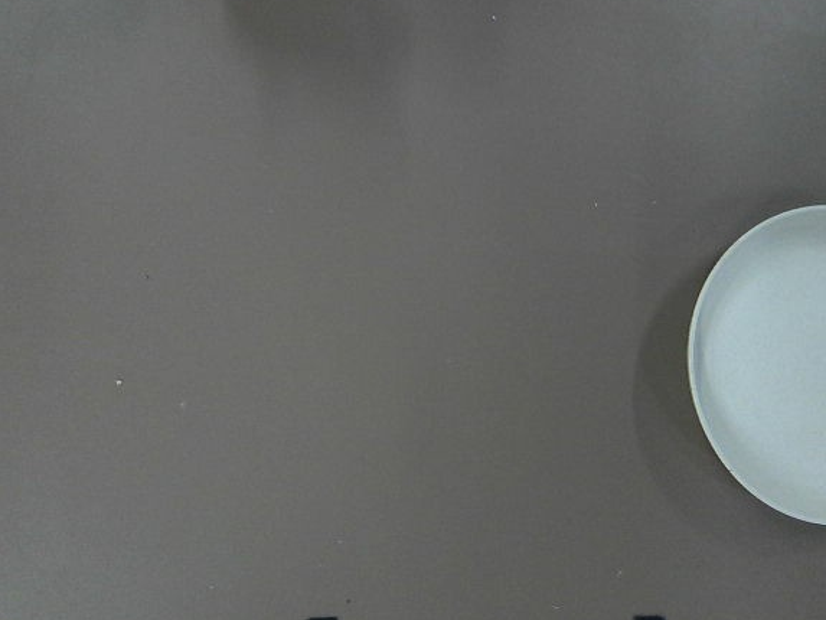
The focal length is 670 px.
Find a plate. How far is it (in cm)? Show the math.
Pixel: (793, 329)
Edges: (792, 211), (792, 515)
Apparent size = 515 - 211 = 304 px
Actual size ≈ 18.8 cm
Distance = focal length · actual size / apparent size = 670 · 18.8 / 304 = 41.4 cm
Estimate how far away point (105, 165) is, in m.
0.389
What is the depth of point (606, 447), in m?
0.418
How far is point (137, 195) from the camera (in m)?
0.390
